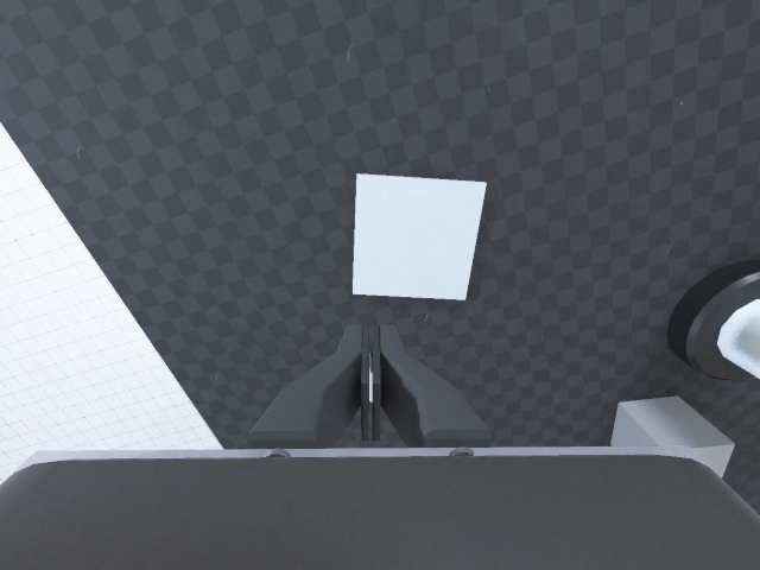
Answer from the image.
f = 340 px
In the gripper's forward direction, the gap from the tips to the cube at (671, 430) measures 3.5 in.
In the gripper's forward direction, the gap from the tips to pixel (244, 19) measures 4.8 in.
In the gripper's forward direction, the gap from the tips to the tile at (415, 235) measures 4.6 in.
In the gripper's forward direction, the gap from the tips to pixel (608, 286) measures 4.8 in.
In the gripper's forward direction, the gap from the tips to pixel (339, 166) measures 4.8 in.
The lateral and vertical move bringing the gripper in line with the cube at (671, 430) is 8.8 in to the right and 5.3 in down.
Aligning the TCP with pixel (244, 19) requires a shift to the left.
